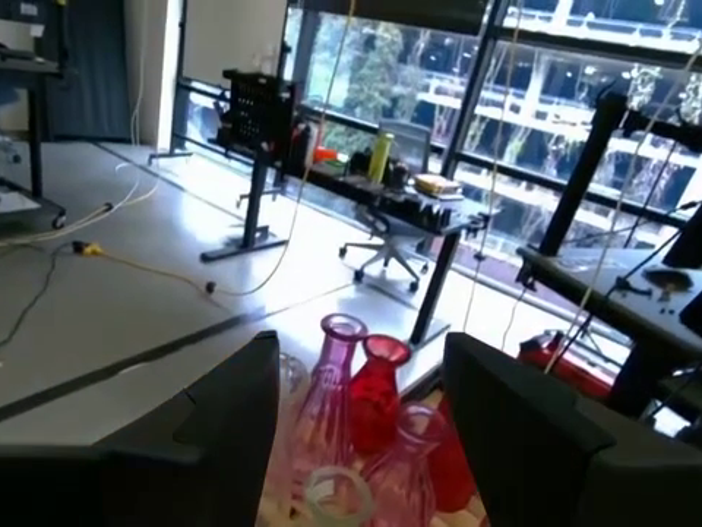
Which is nearest the camera out of point (40, 217) and point (34, 321)?
point (34, 321)
At what distance from the camera does point (672, 53) appear? (Unit: metres) No need to be exact.
2.9 m
What depth does the camera see point (307, 284) at? (Unit: metres) No need to be exact.
3.1 m
Tell me the distance from the camera to point (59, 240). (Unit: metres) No need to be exact.
2.9 m
Give an estimate of the distance between point (307, 284) and point (672, 53). (Unit: metres) No need to be exact.
2.6 m
